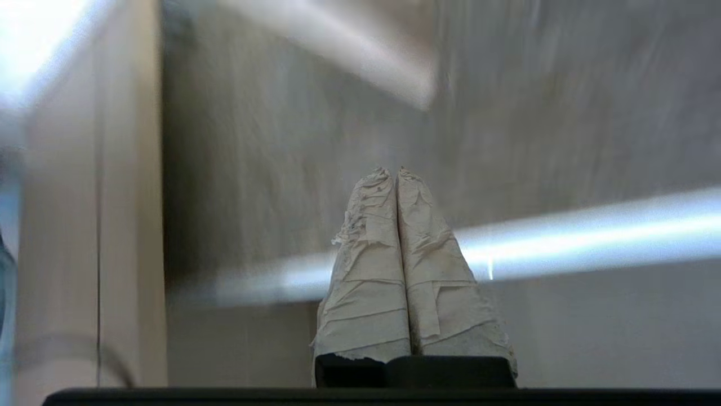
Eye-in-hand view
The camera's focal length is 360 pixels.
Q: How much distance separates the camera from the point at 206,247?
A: 0.694 meters
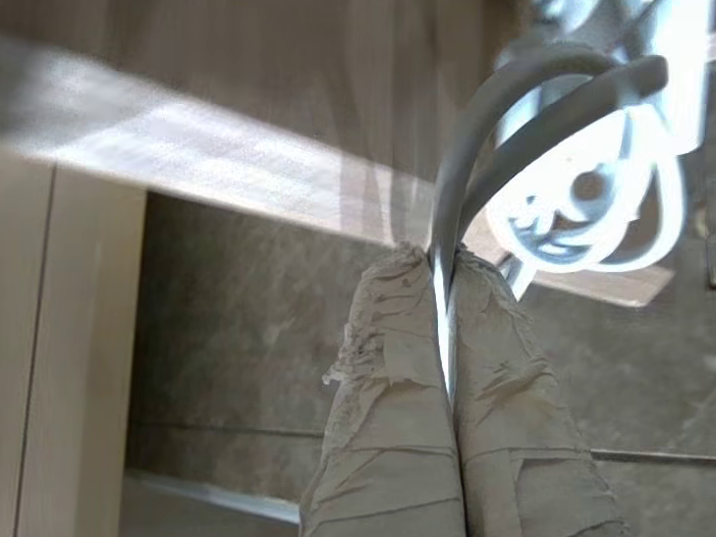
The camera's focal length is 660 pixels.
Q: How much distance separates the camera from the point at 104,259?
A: 0.649 meters
